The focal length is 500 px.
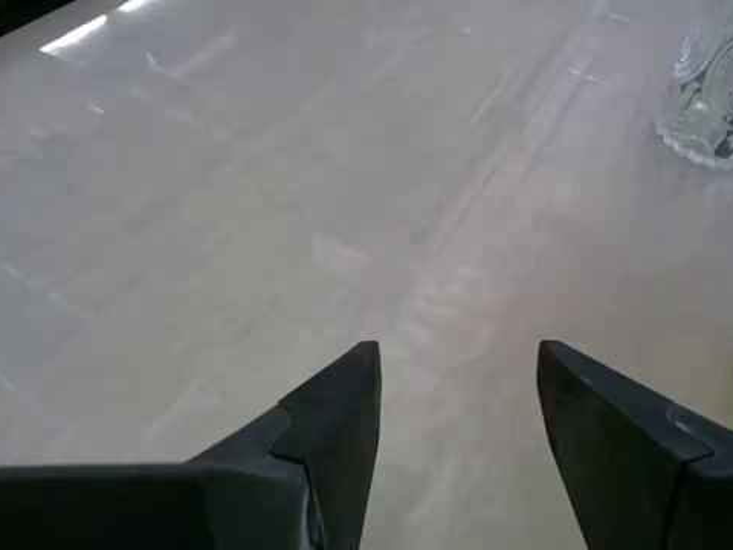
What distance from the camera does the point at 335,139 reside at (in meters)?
0.233

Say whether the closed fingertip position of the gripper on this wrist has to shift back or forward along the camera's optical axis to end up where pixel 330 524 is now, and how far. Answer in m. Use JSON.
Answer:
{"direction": "back", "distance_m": 0.039}

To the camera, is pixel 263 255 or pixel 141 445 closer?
pixel 141 445

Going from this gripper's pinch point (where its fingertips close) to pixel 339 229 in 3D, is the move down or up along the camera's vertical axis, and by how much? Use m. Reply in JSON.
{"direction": "up", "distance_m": 0.038}

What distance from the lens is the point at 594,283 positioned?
19.2 cm

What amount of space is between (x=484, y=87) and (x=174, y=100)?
6.07 inches

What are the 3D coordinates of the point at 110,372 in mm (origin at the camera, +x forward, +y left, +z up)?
(173, 85, -32)

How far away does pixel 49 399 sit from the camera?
16.8 centimetres

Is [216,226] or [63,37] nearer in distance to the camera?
[216,226]

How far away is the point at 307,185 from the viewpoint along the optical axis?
217 mm

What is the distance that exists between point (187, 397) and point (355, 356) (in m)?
0.094

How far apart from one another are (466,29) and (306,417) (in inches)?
10.81

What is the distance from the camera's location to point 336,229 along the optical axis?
20.5cm

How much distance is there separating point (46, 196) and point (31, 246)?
25 millimetres

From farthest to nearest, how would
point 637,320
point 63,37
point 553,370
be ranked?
point 63,37
point 637,320
point 553,370

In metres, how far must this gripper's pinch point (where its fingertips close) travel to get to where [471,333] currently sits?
0.074

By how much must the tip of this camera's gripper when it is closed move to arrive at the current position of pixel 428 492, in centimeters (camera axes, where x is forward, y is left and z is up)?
(4.3, 0.2, -4.7)

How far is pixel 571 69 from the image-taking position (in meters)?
0.265

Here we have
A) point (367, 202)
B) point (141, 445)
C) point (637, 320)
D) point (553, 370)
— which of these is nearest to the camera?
point (553, 370)

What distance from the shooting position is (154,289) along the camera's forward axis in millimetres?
190

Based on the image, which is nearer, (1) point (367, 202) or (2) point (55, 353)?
(2) point (55, 353)

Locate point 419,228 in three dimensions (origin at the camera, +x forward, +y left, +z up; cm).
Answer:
(20.6, -2.2, 1.9)

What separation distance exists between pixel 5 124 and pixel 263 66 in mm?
117

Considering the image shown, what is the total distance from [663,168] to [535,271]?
0.096 meters

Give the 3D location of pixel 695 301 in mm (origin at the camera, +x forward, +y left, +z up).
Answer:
(187, -133, -11)

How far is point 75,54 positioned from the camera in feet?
0.862

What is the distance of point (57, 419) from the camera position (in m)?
0.165
